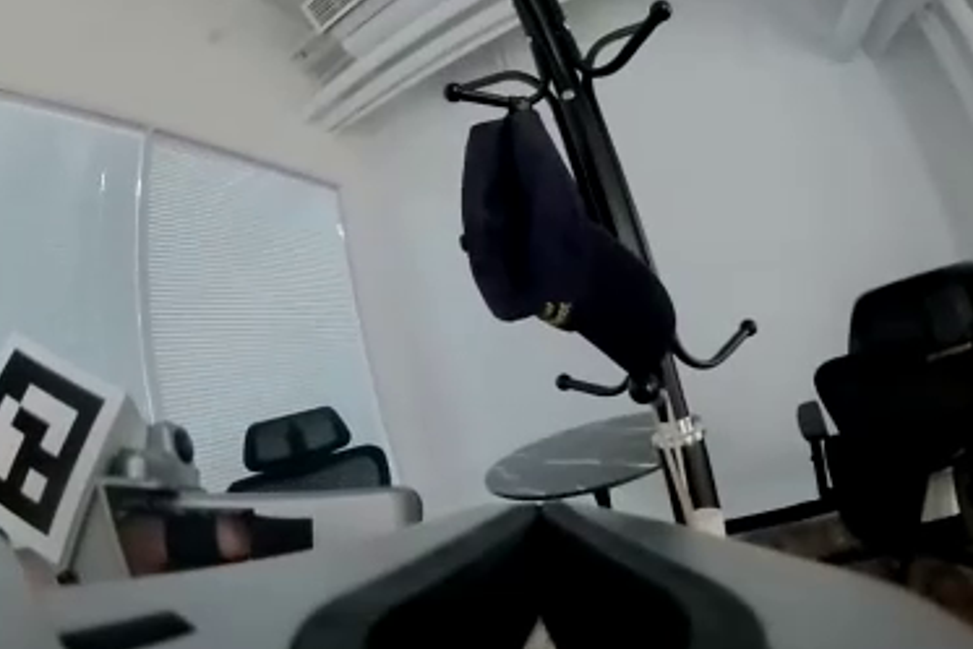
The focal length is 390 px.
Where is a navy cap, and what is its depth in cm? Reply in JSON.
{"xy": [549, 259], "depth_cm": 31.6}
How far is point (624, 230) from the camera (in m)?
0.382
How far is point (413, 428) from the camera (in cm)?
221.6
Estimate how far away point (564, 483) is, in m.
1.040
